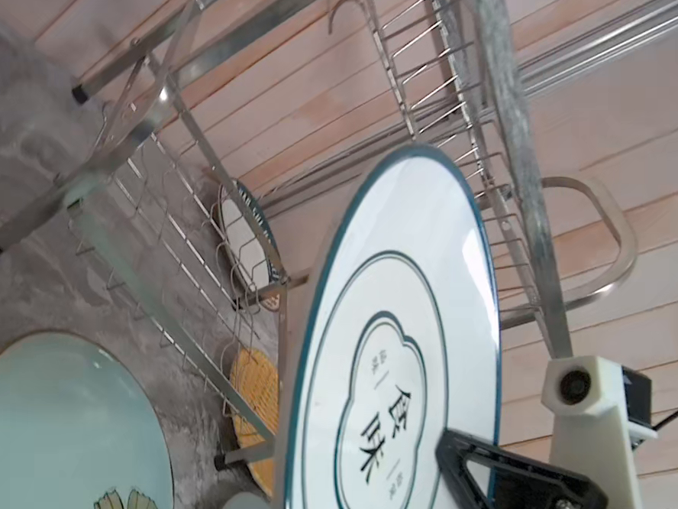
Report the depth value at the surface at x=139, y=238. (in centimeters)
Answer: 50.1 centimeters
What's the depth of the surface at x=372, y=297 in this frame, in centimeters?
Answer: 20.5 centimeters
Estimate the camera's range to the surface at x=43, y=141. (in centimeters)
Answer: 41.0 centimeters
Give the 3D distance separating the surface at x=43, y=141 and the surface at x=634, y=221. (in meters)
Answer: 0.727 meters
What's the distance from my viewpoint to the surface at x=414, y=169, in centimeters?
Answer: 21.9 centimeters
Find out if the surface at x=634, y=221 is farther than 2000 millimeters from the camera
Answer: nope
